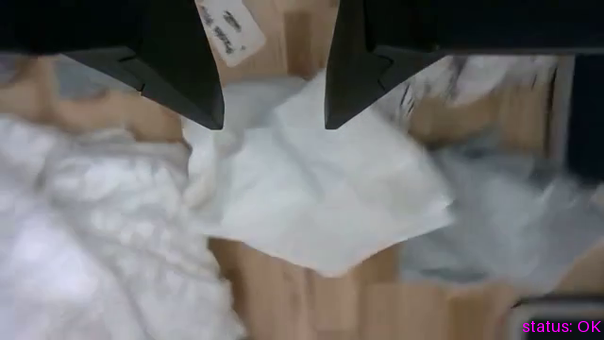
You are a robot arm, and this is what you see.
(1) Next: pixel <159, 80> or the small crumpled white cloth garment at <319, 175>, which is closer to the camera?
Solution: pixel <159, 80>
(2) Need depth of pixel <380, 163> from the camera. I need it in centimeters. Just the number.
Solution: 22.9
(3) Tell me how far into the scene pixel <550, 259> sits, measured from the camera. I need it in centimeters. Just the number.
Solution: 20.8
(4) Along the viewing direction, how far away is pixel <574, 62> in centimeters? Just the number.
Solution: 19.5
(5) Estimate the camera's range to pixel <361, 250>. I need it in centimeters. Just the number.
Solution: 26.1
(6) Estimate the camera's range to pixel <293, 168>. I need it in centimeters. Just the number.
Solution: 20.7
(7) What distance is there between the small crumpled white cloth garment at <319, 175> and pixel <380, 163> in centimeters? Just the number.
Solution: 4.8
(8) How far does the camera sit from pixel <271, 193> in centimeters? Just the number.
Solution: 21.3
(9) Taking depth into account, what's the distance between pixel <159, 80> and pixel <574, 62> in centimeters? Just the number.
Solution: 24.8
